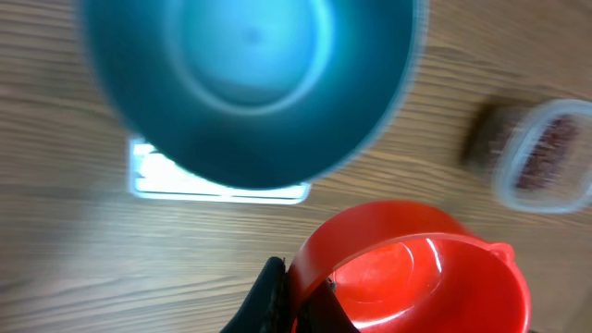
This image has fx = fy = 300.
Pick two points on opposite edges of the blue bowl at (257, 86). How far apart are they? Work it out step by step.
Actual size: about 15.7 cm
Edge pixels: (107, 94), (404, 94)
Apparent size = 404 - 107 = 297 px
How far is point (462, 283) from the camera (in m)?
0.091
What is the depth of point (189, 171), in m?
0.158
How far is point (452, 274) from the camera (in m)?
0.094
